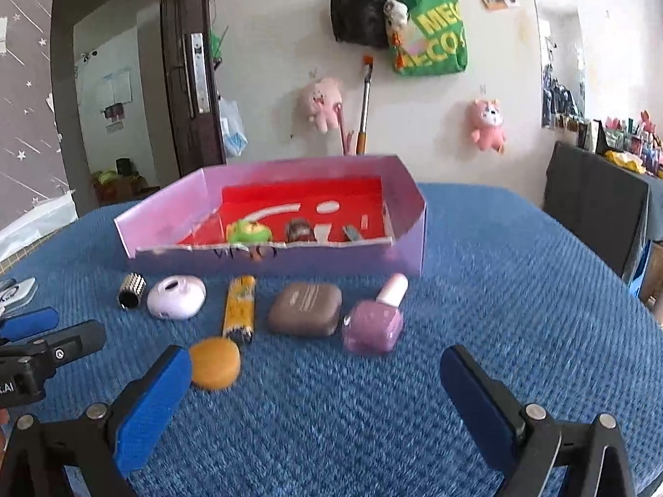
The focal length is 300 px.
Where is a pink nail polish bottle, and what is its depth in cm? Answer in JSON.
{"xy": [372, 324], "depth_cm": 18.3}
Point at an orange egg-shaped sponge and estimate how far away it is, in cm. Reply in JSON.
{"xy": [216, 355], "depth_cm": 17.2}
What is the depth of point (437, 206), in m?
0.402
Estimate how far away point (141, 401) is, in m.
0.069
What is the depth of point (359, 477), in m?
0.113
